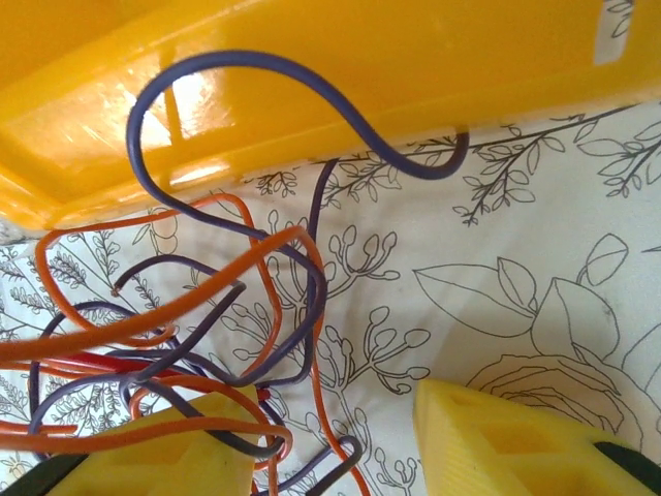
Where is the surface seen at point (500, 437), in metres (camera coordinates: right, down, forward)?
(0.030, 0.034, 0.072)

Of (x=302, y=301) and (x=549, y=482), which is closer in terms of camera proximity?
(x=549, y=482)

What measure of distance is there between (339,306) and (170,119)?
0.06 metres

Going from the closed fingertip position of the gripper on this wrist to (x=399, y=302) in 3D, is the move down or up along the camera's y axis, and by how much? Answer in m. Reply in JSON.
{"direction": "up", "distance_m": 0.023}

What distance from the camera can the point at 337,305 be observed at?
97 mm

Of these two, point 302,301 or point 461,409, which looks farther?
point 302,301

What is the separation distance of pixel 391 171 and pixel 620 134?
0.04m

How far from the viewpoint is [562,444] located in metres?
0.06

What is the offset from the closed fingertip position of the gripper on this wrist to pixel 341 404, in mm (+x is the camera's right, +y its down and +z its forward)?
(1, 4, 8)

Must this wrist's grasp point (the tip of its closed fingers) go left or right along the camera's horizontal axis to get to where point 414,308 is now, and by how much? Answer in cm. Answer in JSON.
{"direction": "right", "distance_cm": 1.7}

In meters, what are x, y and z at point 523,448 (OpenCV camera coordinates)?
(0.034, 0.036, 0.071)

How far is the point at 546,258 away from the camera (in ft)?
0.26

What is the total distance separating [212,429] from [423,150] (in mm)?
67

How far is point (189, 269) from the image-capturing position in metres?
0.11

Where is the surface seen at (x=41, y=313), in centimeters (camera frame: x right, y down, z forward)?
(-10.2, 2.3, 13.9)

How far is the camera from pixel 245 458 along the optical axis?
3.20 inches

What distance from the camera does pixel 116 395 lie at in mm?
131

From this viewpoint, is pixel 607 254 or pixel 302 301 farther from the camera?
pixel 302 301

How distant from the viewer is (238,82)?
5.3cm

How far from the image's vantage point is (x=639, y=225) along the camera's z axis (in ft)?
0.24

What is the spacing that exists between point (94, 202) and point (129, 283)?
55 mm

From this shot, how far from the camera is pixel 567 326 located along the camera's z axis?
0.262ft

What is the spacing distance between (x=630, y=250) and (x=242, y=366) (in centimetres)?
9.4

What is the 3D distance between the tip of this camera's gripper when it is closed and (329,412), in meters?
0.01
